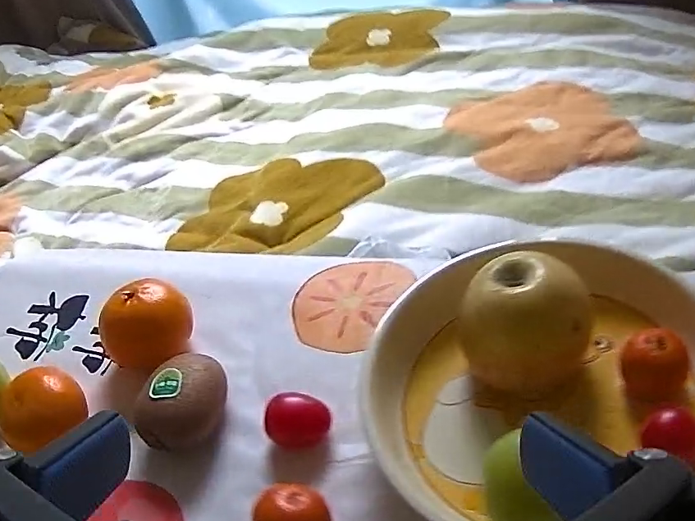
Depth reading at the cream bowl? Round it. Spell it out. thirty-two centimetres
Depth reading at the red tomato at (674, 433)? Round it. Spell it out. twenty-four centimetres
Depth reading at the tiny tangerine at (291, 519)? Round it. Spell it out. twenty-six centimetres
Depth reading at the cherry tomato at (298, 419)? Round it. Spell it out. thirty-one centimetres
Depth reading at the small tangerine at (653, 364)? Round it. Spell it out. twenty-seven centimetres
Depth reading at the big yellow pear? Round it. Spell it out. twenty-eight centimetres
